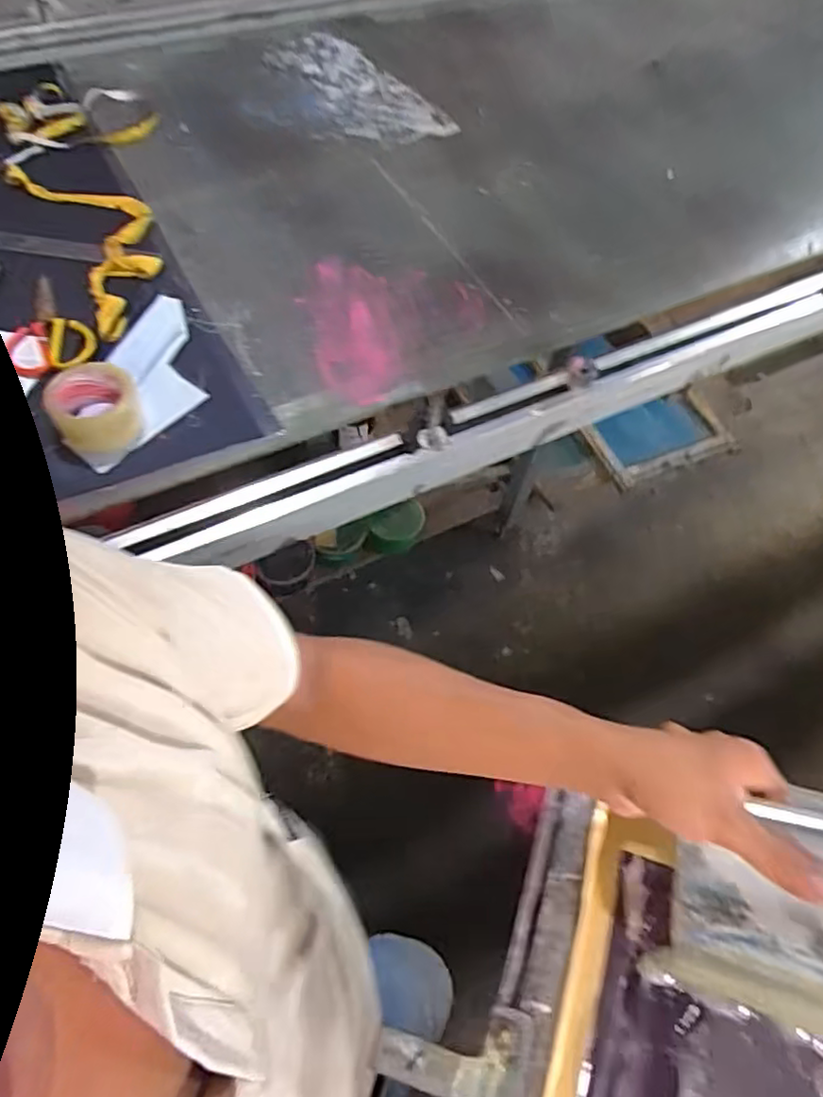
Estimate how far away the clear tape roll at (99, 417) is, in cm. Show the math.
Edges: (42, 405), (140, 405)
Actual size ≈ 11.6 cm
Size in pixels = 140 - 42 = 98 px
Focal length ≈ 660 px
Depth = focal length × actual size / size in pixels = 660 × 11.6 / 98 = 78.1 cm
